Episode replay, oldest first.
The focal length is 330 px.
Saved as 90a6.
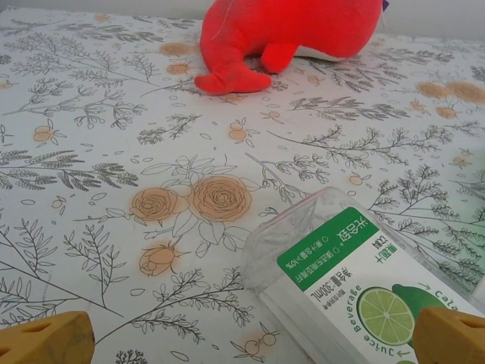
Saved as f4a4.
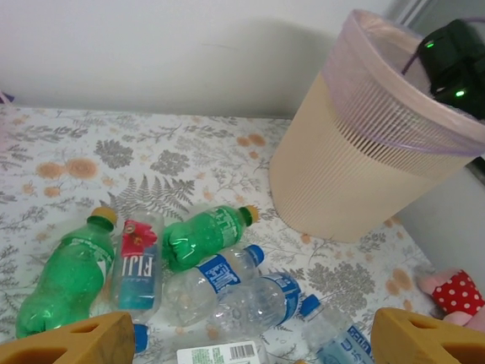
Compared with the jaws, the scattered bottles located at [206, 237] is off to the left.
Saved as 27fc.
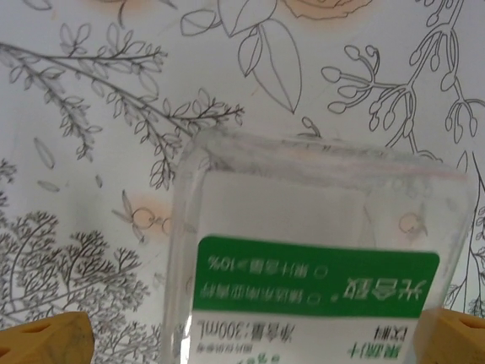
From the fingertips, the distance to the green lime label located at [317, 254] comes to 1.5 inches.
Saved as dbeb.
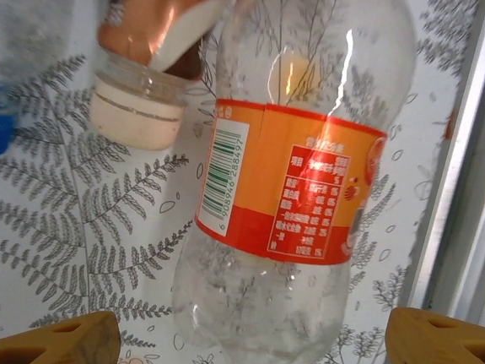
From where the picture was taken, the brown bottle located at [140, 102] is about 4.3 inches away.
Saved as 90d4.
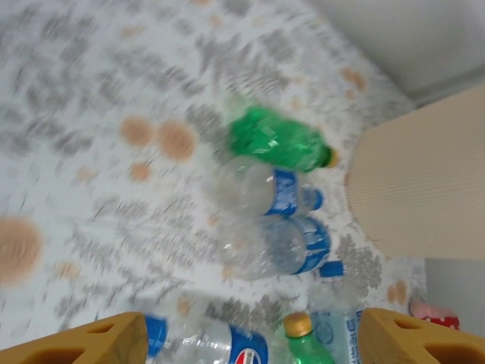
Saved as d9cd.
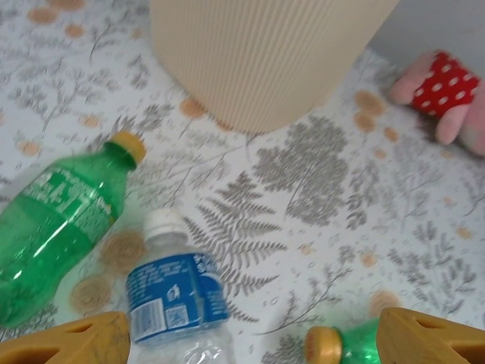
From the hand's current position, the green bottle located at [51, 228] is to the left.
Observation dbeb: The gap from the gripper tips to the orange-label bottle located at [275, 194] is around 1.5 inches.
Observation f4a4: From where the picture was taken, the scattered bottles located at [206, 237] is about 17.1 inches away.
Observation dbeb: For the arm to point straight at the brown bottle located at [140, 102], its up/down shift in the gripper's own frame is 2.1 inches up.
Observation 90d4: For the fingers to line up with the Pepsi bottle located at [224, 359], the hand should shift 0.8 inches to the left.
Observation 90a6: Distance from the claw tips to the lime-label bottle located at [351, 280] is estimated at 2.4 inches.
